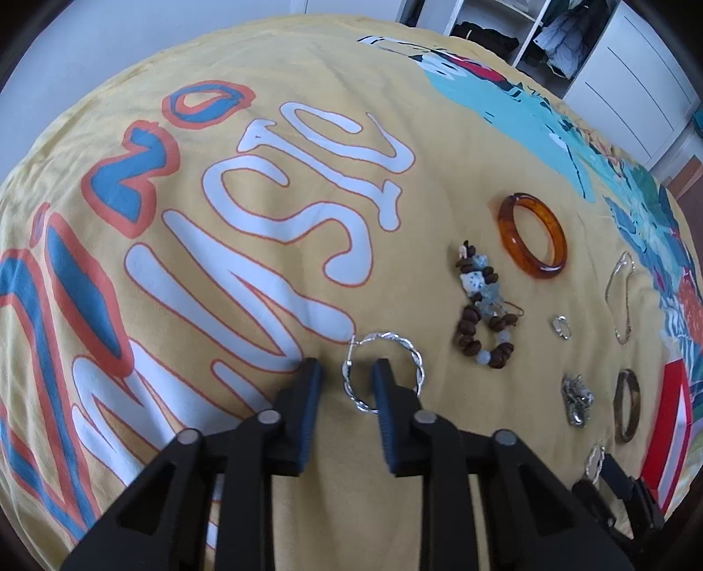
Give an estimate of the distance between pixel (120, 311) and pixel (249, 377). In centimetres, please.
approximately 6.8 cm
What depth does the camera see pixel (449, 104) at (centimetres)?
approximately 23.9 cm
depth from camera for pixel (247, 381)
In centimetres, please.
approximately 9.4 cm
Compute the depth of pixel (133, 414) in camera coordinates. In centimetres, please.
approximately 7.4 cm
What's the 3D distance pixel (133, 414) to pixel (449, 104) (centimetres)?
approximately 37.6 cm
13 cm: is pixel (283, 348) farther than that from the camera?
nope
